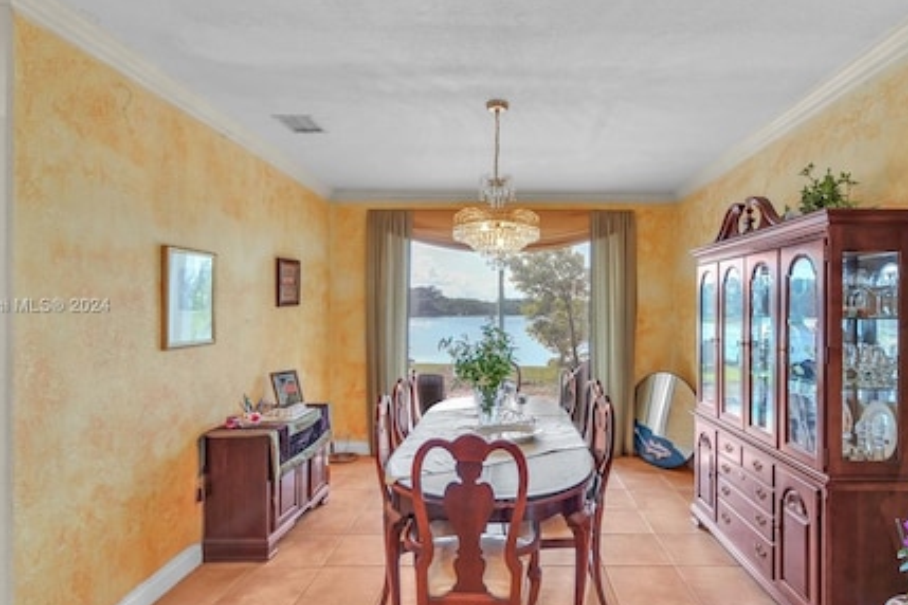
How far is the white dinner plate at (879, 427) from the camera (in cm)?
238.7
